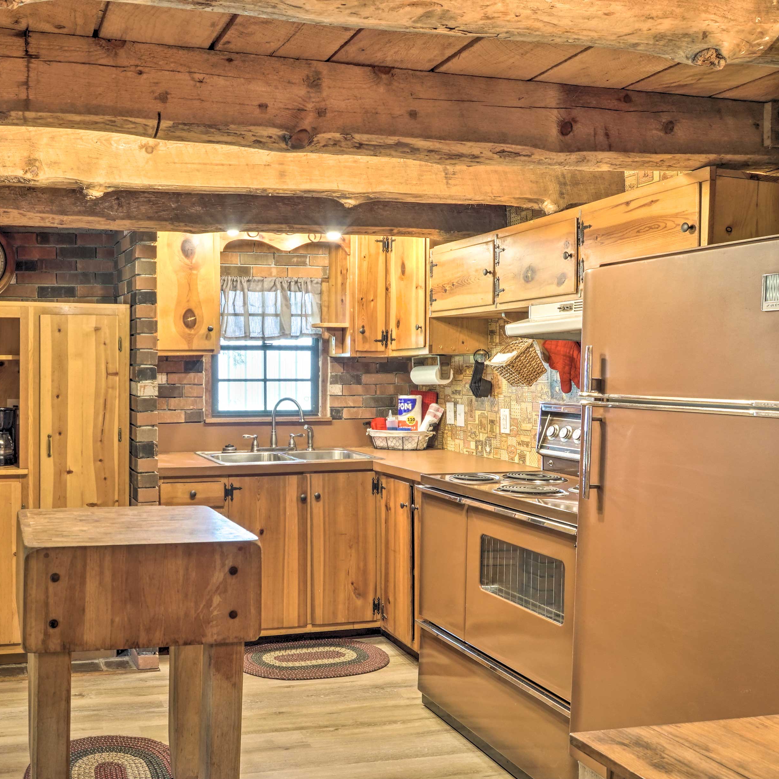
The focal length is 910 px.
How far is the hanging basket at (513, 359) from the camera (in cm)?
430.5
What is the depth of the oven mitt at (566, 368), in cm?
385.9
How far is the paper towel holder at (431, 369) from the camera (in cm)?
522.7
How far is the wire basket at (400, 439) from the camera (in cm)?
525.4
